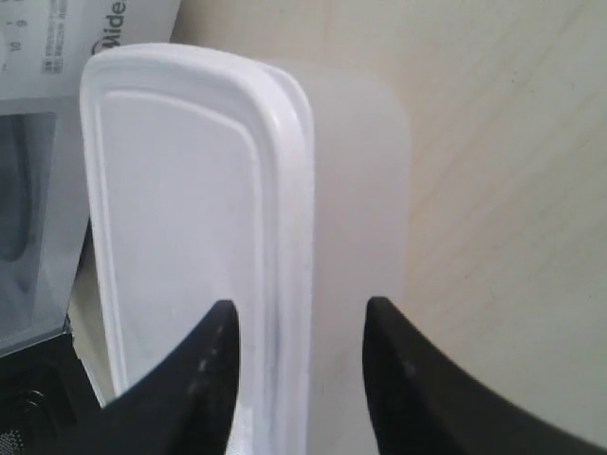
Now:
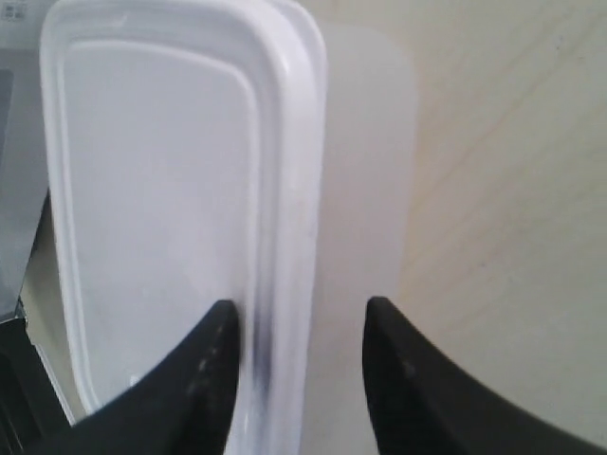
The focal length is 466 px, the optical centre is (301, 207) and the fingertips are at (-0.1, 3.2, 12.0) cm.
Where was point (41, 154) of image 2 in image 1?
[82, 186]
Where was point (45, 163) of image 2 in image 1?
[86, 193]
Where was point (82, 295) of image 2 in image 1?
[119, 312]
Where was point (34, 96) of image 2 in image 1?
[75, 134]
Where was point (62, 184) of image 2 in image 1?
[101, 211]
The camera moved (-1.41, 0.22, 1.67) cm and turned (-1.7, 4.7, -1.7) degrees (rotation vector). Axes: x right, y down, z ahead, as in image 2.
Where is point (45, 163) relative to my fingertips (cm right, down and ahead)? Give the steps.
Same point in image 1: (86, 193)
Lens distortion: small
With the camera's turn undone = (86, 193) rotated by (1.7, -4.7, 1.7) degrees = (38, 171)
Shift in y = 171 - 163 = 8 px, too small to triangulate
Depth ≈ 29.1 cm
Right of the camera ≈ -15.8 cm
Down from the camera ≈ -2.7 cm
Offset = (right, down, depth) - fingertips = (-15.8, -2.7, 29.1) - (-0.1, 3.2, 12.0) = (-15.7, -5.9, 17.1) cm
Between the fingers? no
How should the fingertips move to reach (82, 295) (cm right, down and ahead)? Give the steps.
Same point in image 1: (119, 312)
Lens distortion: small, but there's too little parallax to triangulate reliably
Depth ≈ 19.5 cm
Right of the camera = (x - centre x) * depth / focal length = (82 - 301) * 19.5 / 466 = -9.2 cm
Down from the camera = (y - centre y) * depth / focal length = (295 - 207) * 19.5 / 466 = 3.7 cm
Offset = (right, down, depth) - fingertips = (-9.2, 3.7, 19.5) - (-0.1, 3.2, 12.0) = (-9.1, 0.5, 7.5) cm
Between the fingers? no
